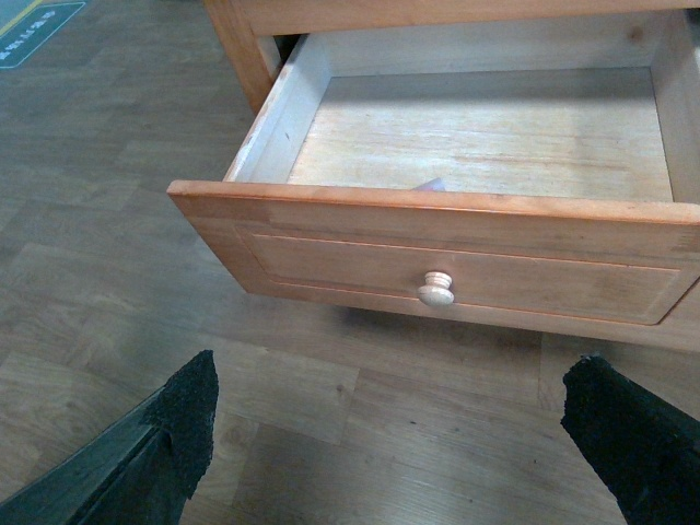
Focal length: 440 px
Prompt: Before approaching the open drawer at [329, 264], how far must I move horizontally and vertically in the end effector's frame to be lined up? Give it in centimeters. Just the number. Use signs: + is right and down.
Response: (-2.4, 8.9)

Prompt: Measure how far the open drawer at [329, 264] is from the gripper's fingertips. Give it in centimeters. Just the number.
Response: 22.3

